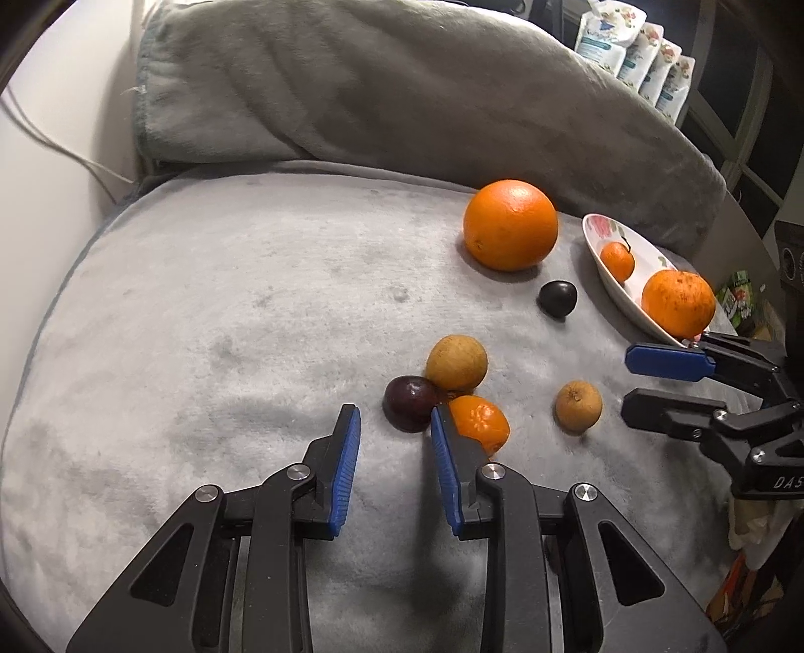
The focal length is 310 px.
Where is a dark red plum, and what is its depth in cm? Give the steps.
Pixel: (410, 402)
Edges: (393, 426), (426, 378)
Size in the image = √((426 - 393)² + (426 - 378)²) = 58 px
Physical size ≈ 2.4 cm
Distance from the camera = focal length · physical size / size in the image = 310 · 2.4 / 58 = 12.8 cm
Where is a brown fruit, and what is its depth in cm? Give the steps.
Pixel: (456, 363)
Edges: (444, 391), (471, 337)
Size in the image = √((471 - 444)² + (391 - 337)²) = 60 px
Physical size ≈ 2.7 cm
Distance from the camera = focal length · physical size / size in the image = 310 · 2.7 / 60 = 13.9 cm
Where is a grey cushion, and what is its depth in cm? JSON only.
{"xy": [226, 312], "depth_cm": 14.7}
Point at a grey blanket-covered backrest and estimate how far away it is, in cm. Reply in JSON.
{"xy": [402, 91], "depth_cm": 20.6}
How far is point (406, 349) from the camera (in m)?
0.154
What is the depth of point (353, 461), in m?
0.100
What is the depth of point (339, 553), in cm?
9.0
